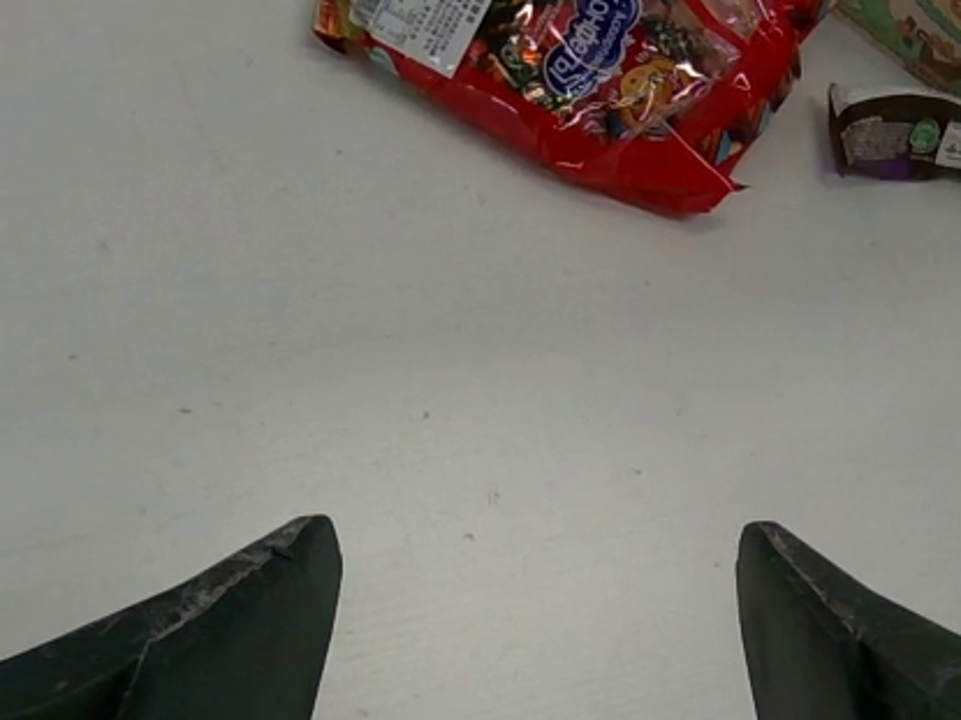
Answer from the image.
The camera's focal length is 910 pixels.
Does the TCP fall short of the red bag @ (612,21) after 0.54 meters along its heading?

no

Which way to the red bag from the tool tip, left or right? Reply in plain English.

The answer is right.

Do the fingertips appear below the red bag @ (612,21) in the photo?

Yes.

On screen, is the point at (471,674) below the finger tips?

Yes.

